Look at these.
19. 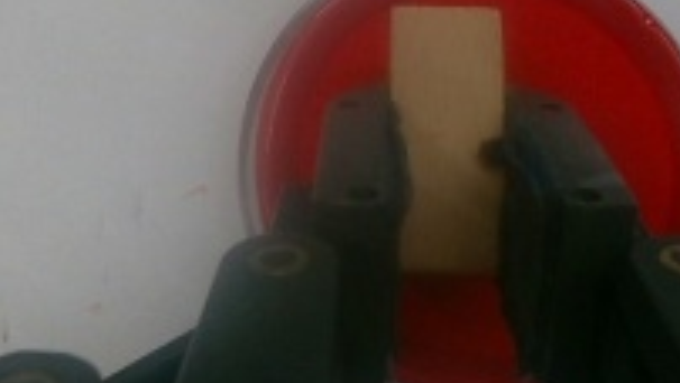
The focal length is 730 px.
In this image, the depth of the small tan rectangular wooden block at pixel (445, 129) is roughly 0.09 meters.
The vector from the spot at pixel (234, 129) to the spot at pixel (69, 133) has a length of 0.03 meters.
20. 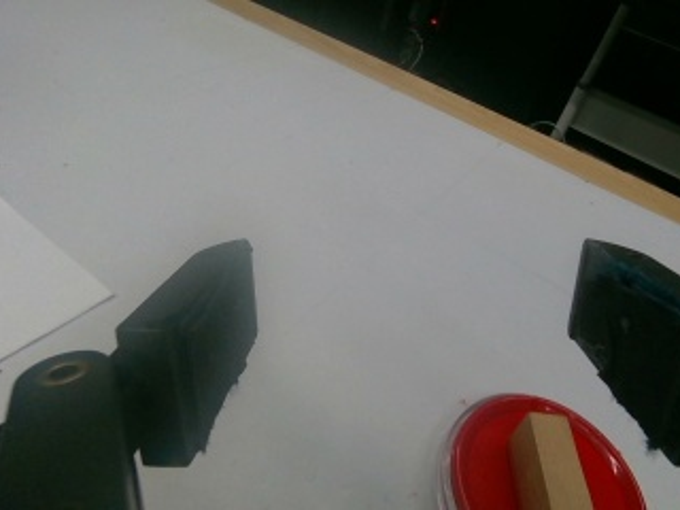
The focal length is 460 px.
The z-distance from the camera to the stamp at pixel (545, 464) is 0.15 meters.
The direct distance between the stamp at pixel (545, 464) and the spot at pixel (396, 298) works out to 0.11 meters.
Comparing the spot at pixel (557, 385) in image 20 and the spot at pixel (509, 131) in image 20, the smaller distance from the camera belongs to the spot at pixel (557, 385) in image 20.
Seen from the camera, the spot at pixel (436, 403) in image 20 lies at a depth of 0.20 meters.
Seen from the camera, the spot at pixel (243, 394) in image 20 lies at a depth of 0.20 meters.
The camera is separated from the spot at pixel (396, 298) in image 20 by 0.25 meters.
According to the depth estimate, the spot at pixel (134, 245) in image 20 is 0.25 meters from the camera.
